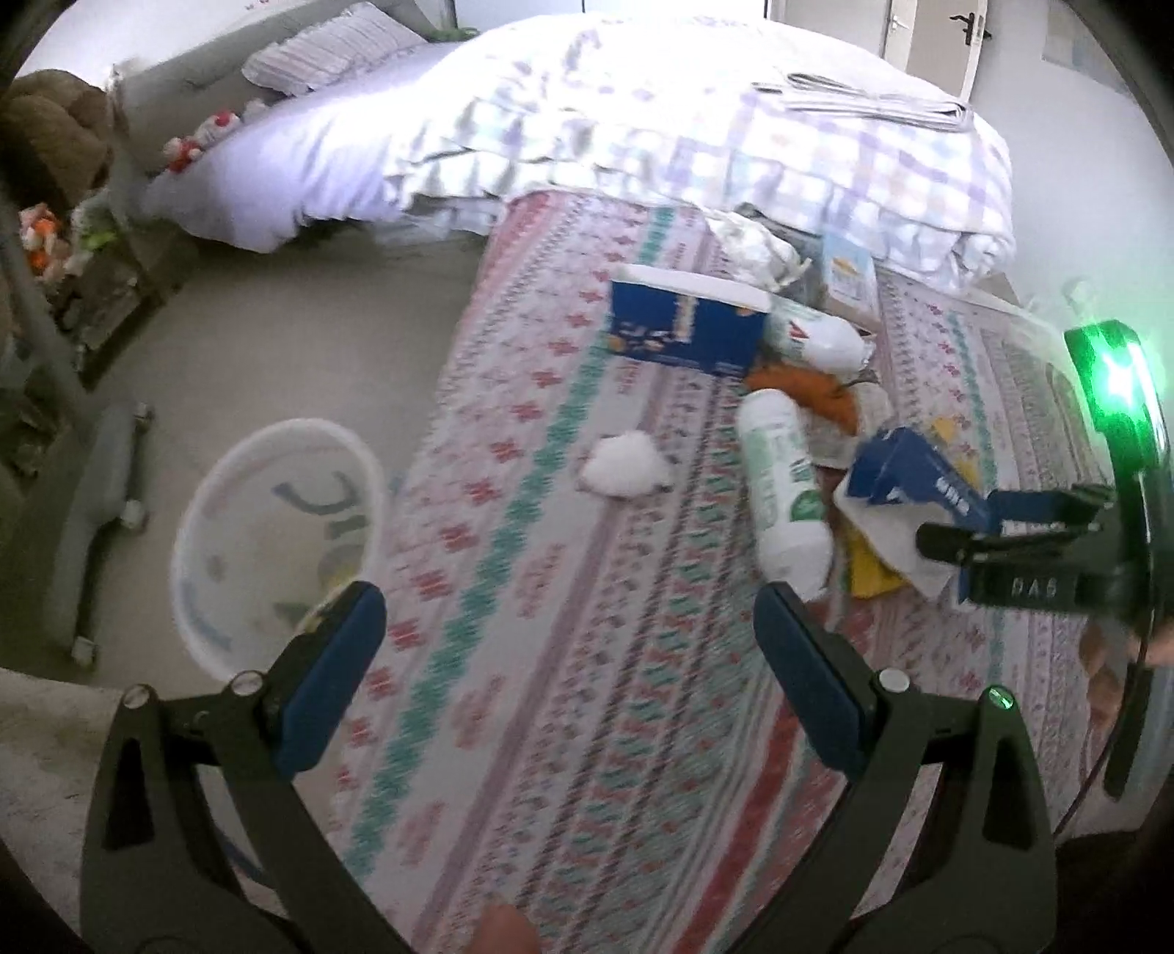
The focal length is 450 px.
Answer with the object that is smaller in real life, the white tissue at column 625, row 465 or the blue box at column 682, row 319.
The white tissue.

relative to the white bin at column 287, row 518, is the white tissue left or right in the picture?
Right.

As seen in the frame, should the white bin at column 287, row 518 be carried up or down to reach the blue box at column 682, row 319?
Up.

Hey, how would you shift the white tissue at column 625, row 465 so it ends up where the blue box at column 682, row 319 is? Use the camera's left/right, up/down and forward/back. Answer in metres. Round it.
0.04 m to the right, 0.08 m up, 0.02 m forward.

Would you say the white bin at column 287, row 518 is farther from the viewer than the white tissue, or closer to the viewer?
Farther.

